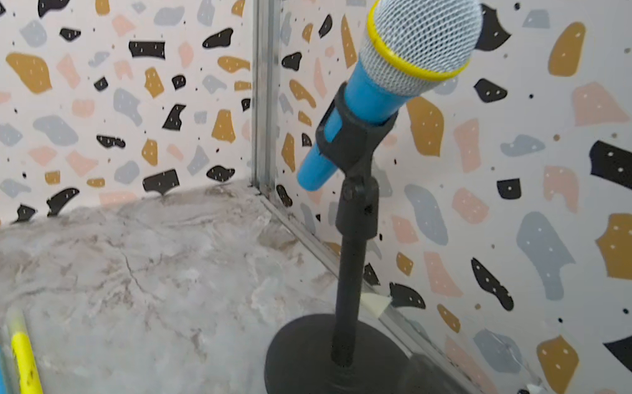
Between the blue microphone located at (416, 40) and the yellow pen located at (27, 383), the greater distance from the camera belongs to the yellow pen.
The depth of the black round stand located at (339, 383) is 33.9 centimeters.
Point (130, 378) appears at a camera distance of 32.7 centimeters.
Checking point (53, 172) against point (625, 23), the one with less depth is point (625, 23).
